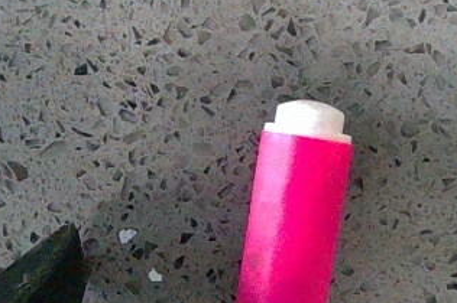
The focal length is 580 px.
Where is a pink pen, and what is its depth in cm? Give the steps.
Position in the image: (305, 149)
Opposite edges: (241, 275), (328, 288)
Apparent span = √((328 - 241)² + (288 - 275)²) = 88 px
Actual span ≈ 1.4 cm
Distance from the camera = focal length × actual span / apparent span = 580 × 1.4 / 88 = 9.2 cm
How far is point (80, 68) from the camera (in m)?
0.11
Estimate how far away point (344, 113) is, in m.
0.10
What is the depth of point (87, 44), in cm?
10.7
